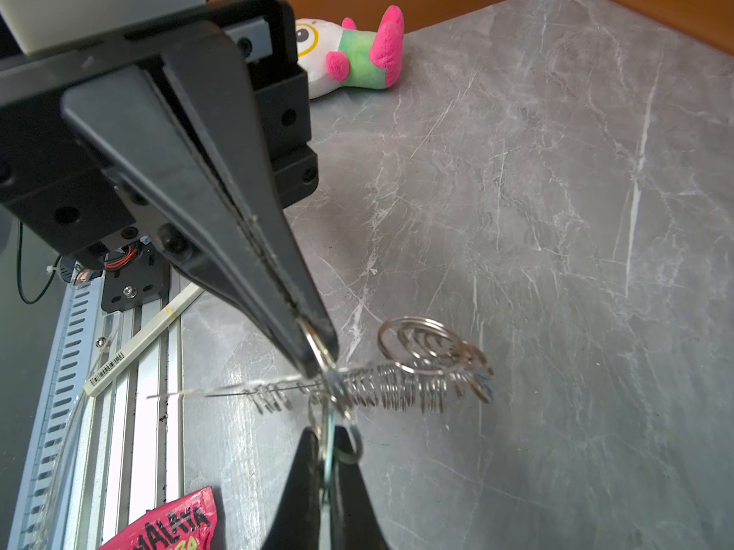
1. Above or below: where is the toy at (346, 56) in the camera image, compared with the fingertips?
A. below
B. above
B
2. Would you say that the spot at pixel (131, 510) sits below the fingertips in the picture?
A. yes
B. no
A
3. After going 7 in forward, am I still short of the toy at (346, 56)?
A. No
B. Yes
B
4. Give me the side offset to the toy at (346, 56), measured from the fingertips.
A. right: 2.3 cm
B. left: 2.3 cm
A
